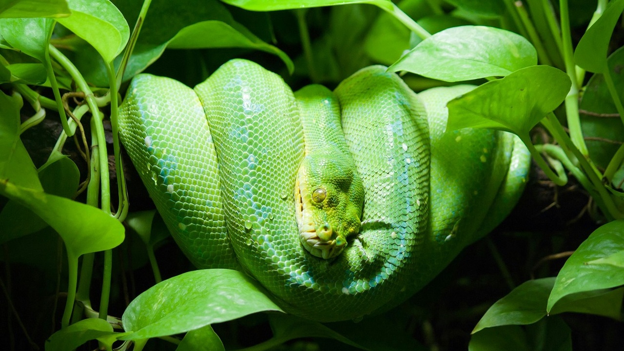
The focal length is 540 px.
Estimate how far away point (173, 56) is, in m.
0.414
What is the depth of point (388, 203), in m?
0.324
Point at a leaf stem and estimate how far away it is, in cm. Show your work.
Position in the image: (70, 288)
Edge pixels: (66, 327), (74, 255)
Span in pixels = √((74 - 66)² + (327 - 255)²) = 72 px
True span ≈ 3.8 cm
Distance = focal length × true span / span in pixels = 540 × 3.8 / 72 = 28.5 cm
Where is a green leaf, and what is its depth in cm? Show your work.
Position in the image: (194, 302)
Edge pixels: (123, 318), (263, 289)
Span in pixels = √((263 - 123)² + (318 - 289)²) = 143 px
True span ≈ 7.2 cm
Distance = focal length × true span / span in pixels = 540 × 7.2 / 143 = 27.2 cm
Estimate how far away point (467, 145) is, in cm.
35.8
